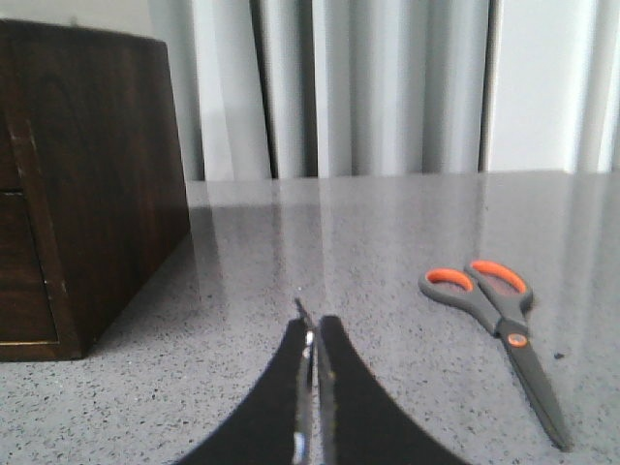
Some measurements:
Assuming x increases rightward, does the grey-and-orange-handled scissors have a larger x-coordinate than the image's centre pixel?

Yes

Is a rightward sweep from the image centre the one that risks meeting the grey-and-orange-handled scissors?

Yes

